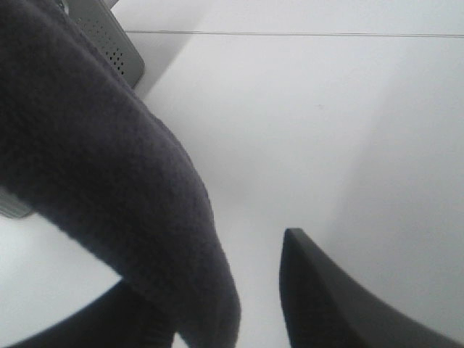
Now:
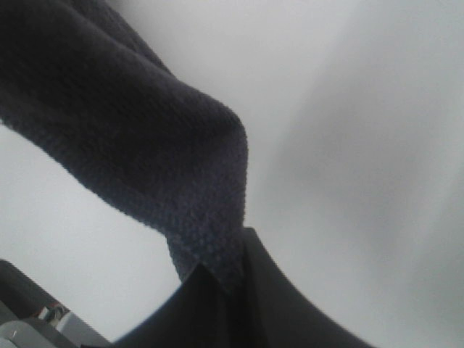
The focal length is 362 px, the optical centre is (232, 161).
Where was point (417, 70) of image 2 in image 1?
[460, 154]
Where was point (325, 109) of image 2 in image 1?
[357, 202]
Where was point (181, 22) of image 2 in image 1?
[199, 125]
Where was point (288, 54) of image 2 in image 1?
[309, 147]
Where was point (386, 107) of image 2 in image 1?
[430, 197]
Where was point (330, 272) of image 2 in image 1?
out of view
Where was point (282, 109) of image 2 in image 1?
[307, 204]
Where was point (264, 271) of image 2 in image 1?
on the gripper
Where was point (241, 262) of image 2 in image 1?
on the gripper
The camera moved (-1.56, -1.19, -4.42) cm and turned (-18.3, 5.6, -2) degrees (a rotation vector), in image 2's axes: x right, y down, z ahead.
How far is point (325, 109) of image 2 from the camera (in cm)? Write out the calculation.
Match in image 1: (357, 202)
Lens distortion: small
Corrected for the turn = (357, 202) rotated by (18.3, -5.6, 2) degrees = (320, 89)
Parallax in y = 89 - 109 = -20 px
Pixels from centre = 89 - 161 = -72 px
Depth = (focal length · move down - pixels from centre · move ahead) / parallax = (362 · (-1.19) - (-72) · (-4.42)) / (-20) = (-430.78 - 318.24) / (-20) = -749.02 / (-20) = 37.5 cm
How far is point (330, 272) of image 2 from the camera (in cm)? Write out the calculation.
Match in image 1: out of view, so can't triangulate
Depth ≈ 33.2 cm
